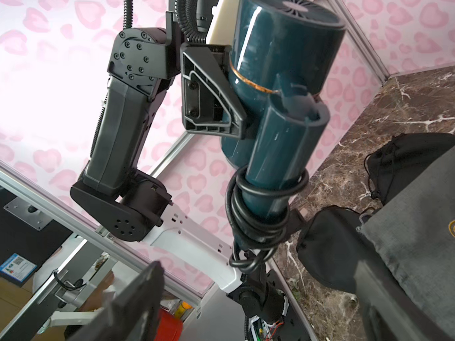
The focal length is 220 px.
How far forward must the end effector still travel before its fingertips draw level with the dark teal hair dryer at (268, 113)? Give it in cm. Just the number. 4.3
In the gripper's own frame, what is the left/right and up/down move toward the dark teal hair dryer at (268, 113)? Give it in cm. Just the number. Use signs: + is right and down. 0.4, -5.1
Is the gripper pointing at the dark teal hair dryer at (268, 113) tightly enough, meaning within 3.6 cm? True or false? false
